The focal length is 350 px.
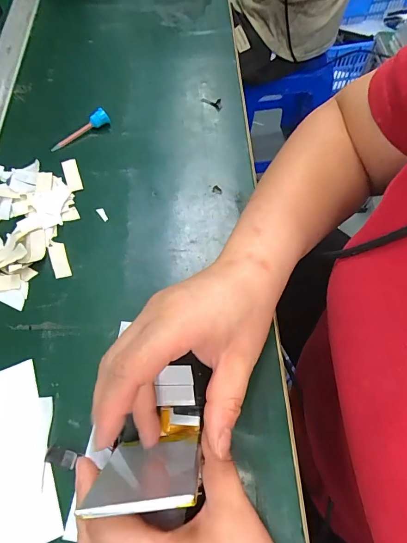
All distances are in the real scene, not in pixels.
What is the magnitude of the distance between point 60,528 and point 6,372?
0.126m

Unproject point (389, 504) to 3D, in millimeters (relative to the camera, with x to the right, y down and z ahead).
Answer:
(100, 125, 191)

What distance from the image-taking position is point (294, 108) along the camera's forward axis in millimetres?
1321

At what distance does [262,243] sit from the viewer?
0.815ft

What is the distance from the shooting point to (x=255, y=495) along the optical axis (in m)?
0.260

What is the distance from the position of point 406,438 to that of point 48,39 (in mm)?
624

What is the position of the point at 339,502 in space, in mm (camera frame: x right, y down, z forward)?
(114, 194, 299)

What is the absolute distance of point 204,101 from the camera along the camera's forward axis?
1.474 feet

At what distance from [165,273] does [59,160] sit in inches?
7.39

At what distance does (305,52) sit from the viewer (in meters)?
0.887

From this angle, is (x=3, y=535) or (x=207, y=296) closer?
(x=207, y=296)

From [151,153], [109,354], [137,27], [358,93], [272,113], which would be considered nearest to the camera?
[109,354]

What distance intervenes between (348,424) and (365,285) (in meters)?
0.090

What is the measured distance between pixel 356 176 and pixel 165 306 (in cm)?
20.8

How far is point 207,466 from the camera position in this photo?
225 millimetres

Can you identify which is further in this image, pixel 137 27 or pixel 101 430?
pixel 137 27

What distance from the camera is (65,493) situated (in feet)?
0.864

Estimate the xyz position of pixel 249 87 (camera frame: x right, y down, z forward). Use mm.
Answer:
(119, -472, 912)

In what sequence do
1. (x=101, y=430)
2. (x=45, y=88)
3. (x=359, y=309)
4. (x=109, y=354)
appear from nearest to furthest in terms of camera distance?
(x=101, y=430), (x=109, y=354), (x=359, y=309), (x=45, y=88)

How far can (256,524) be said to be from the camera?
205mm

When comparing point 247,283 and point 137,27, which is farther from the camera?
point 137,27

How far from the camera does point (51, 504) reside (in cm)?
25.6

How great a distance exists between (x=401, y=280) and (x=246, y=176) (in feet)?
0.759
